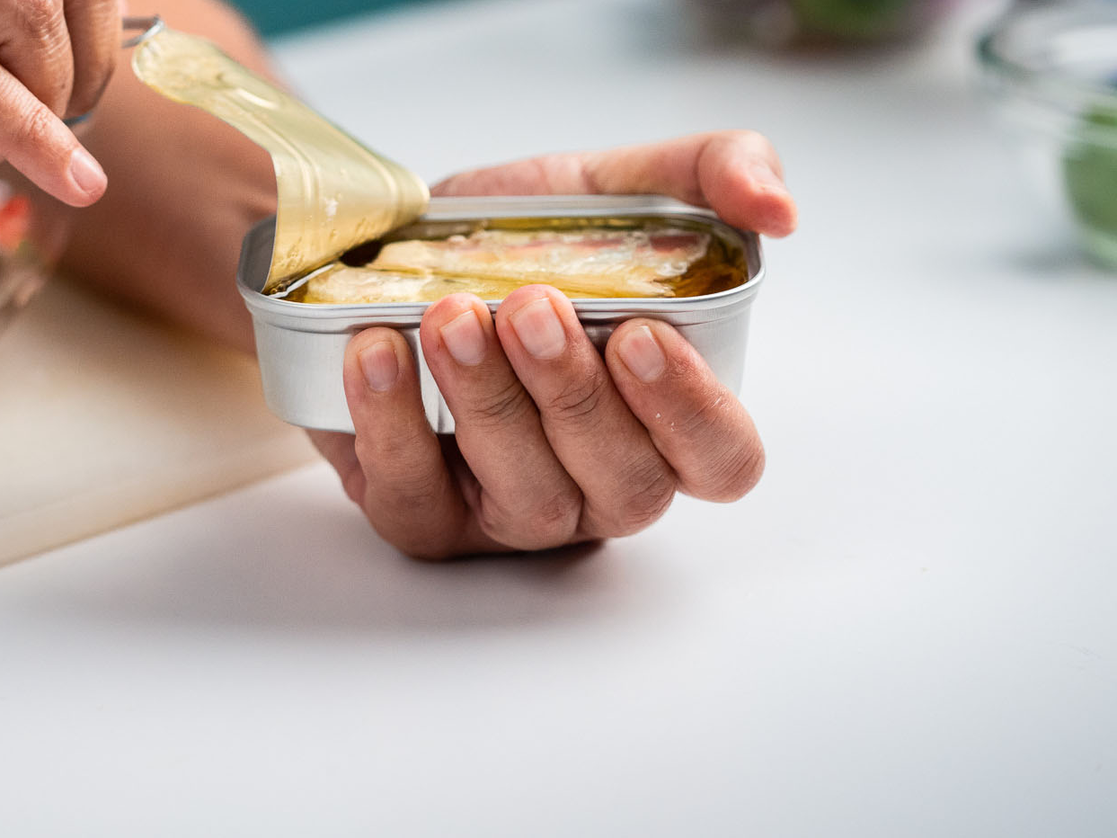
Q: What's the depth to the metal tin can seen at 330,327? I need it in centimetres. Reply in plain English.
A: Around 50.7 cm.
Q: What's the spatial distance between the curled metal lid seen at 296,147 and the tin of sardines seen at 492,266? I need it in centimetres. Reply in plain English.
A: 4.9 cm or so.
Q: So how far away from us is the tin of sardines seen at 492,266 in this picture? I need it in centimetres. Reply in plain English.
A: The tin of sardines seen at 492,266 sits about 53.8 cm away.
